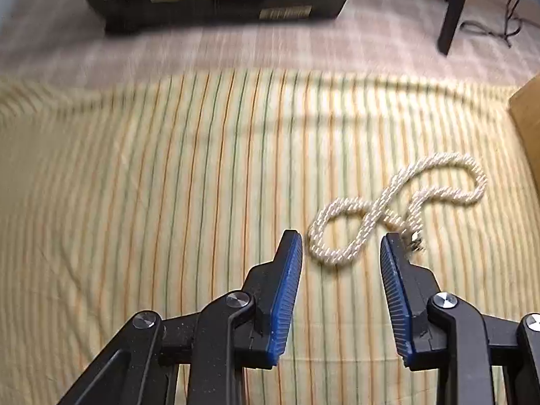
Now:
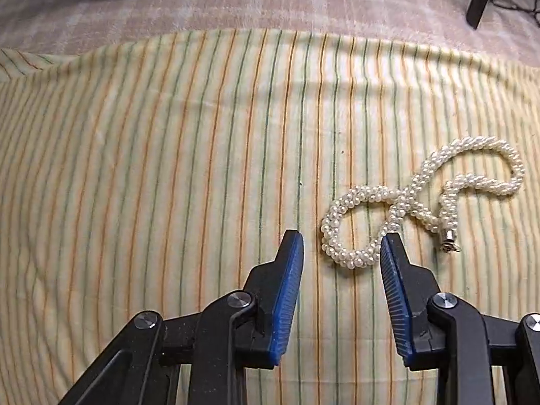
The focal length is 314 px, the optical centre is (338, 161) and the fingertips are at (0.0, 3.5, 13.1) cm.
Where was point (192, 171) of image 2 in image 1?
[204, 191]
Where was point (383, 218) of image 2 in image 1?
[359, 225]
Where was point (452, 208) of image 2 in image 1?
[418, 214]
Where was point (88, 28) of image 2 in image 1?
[104, 67]
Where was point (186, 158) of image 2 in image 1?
[198, 180]
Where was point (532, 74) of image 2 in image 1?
[498, 93]
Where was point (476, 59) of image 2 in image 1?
[442, 85]
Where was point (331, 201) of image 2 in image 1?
[316, 212]
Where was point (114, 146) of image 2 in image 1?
[137, 171]
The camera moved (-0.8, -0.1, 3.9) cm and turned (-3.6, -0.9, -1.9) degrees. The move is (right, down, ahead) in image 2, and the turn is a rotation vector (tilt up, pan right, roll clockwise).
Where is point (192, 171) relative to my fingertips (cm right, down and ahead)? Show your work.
Match in image 1: (204, 191)
Lens distortion: noticeable, but triangulation still works here
Corrected for the turn = (204, 191) rotated by (3.6, 0.9, 1.9) degrees = (210, 167)
Shift in x = 210 - 192 = 18 px
Pixels from centre = 210 - 338 = -128 px
Depth = (focal length * move right - pixels from centre * move ahead) / shift = (314 * (-0.8) - (-128) * 3.9) / 18 = (-251.2 - (-499.2)) / 18 = 248 / 18 = 13.8 cm
Right of the camera ≈ -7.0 cm
Down from the camera ≈ 0.5 cm
Offset = (right, down, depth) - fingertips = (-7.0, 0.5, 13.8) - (0.0, 3.5, 13.1) = (-7.0, -3.0, 0.7) cm
Would closing now pinch that exact spot? no
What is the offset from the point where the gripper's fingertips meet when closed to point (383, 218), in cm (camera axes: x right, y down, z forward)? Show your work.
Match in image 1: (359, 225)
Lens distortion: small
Corrected for the turn = (359, 225) rotated by (3.6, 0.9, 1.9) degrees = (362, 205)
Shift in x = 362 - 383 = -21 px
Pixels from centre = 362 - 338 = 24 px
Depth = (focal length * move right - pixels from centre * move ahead) / shift = (314 * (-0.8) - 24 * 3.9) / (-21) = (-251.2 - 93.6) / (-21) = -344.8 / (-21) = 16.4 cm
Right of the camera = (x - centre x) * depth / focal length = (383 - 338) * 16.4 / 314 = 2.4 cm
Down from the camera = (y - centre y) * depth / focal length = (218 - 161) * 16.4 / 314 = 3.0 cm
Offset = (right, down, depth) - fingertips = (2.4, 3.0, 16.4) - (0.0, 3.5, 13.1) = (2.4, -0.5, 3.3) cm
Would closing now pinch that exact spot? no
